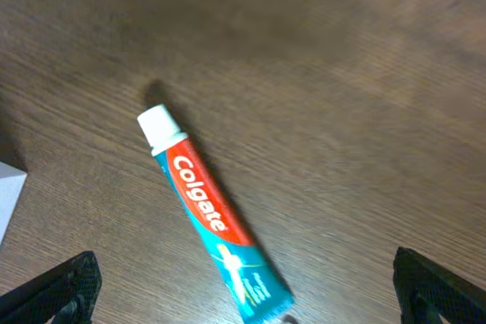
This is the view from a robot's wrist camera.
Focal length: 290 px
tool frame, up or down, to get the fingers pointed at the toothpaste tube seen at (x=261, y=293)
down
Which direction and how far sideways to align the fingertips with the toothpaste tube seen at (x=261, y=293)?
right: 0.013 m
